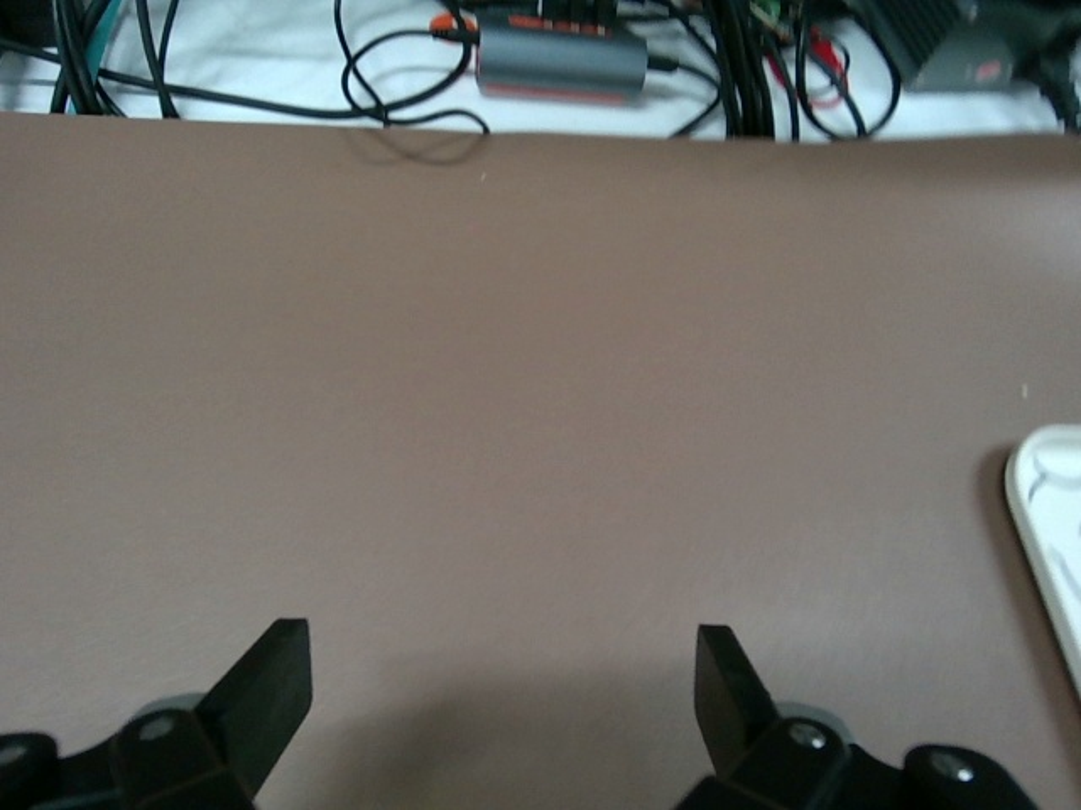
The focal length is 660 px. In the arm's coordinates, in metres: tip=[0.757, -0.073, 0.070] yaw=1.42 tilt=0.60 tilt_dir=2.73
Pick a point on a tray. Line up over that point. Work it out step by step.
Tray: pixel (1048, 540)
Going straight down, the gripper lands at: (482, 688)
Error right in the image: about 0.249 m
Error up in the image: about 0.060 m
Image right, in the arm's axes = (cos(yaw), sin(yaw)) = (cos(1.42), sin(1.42)) = (0.150, 0.989)
Image up, in the arm's axes = (-sin(yaw), cos(yaw)) = (-0.989, 0.150)
Move = error right * image right + error up * image up = 0.249 * (0.150, 0.989) + 0.060 * (-0.989, 0.150) = (-0.022, 0.255) m
Target = tip + move = (0.757, -0.073) + (-0.022, 0.255) = (0.735, 0.182) m
Distance to move = sqrt((-0.022)^2 + 0.255^2) = 0.256 m
Lined up before moving (within 0.02 m)? 0.256 >= 0.02, so no
